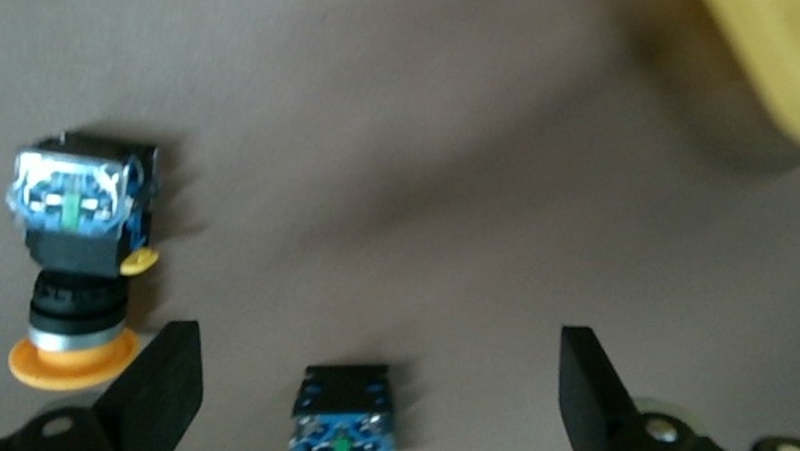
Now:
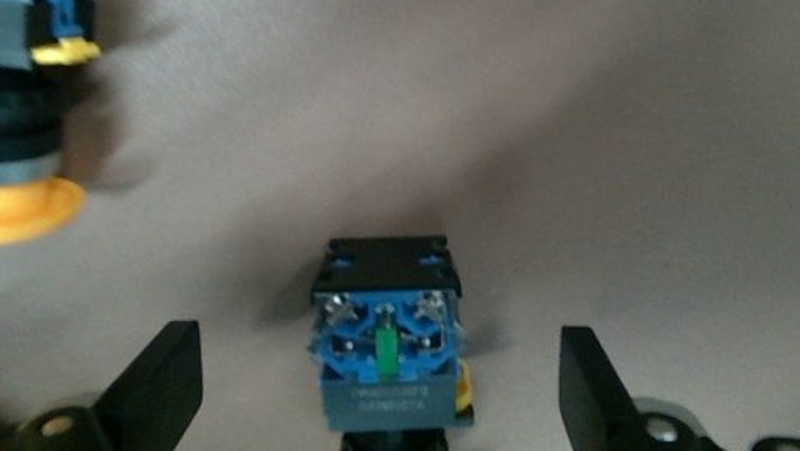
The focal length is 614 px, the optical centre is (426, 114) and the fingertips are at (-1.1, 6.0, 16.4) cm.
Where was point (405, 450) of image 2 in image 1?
out of view
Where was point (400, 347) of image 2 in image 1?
[350, 450]
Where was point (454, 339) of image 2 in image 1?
[387, 445]
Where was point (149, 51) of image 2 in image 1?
[188, 241]
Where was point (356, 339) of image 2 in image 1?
[321, 445]
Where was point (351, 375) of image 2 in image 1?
out of view
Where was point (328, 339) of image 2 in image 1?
[302, 445]
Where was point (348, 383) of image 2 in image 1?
out of view
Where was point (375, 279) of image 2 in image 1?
[335, 404]
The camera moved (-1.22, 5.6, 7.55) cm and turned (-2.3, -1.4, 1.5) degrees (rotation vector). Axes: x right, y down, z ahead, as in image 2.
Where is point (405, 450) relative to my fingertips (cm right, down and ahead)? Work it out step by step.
Same point in image 1: out of view, so can't triangulate
Estimated depth ≈ 15.4 cm
Right of the camera = (x − centre x) × depth ÷ focal length = (405 − 426) × 15.4 ÷ 614 = -0.5 cm
Down from the camera = (y − centre y) × depth ÷ focal length = (450 − 114) × 15.4 ÷ 614 = 8.4 cm
From the fingertips = (right, down, depth) − fingertips = (-0.5, 8.4, 15.4) − (-1.1, 6.0, 16.4) = (0.6, 2.4, -1.0) cm
Would the fingertips close on that exact spot? no
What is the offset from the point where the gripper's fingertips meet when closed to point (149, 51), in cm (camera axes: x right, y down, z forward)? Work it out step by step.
Same point in image 1: (188, 241)
Lens distortion: small
Without the rotation = (188, 241) rotated by (2.3, 1.4, -1.5) degrees = (210, 220)
Parallax in y = 220 − 51 = 169 px
Pixels from centre = 220 − 114 = 106 px
Depth = (focal length × move down − pixels from centre × move ahead) ÷ parallax = (614 × 5.6 − 106 × 7.55) ÷ 169 = (3438.4 − 800.3) ÷ 169 = 2638.1 ÷ 169 = 15.6 cm
Right of the camera = (x − centre x) × depth ÷ focal length = (149 − 426) × 15.6 ÷ 614 = -7.0 cm
Down from the camera = (y − centre y) × depth ÷ focal length = (51 − 114) × 15.6 ÷ 614 = -1.6 cm
From the fingertips = (right, down, depth) − fingertips = (-7.0, -1.6, 15.6) − (-1.1, 6.0, 16.4) = (-5.9, -7.6, -0.8) cm
Would the fingertips close on that exact spot? no
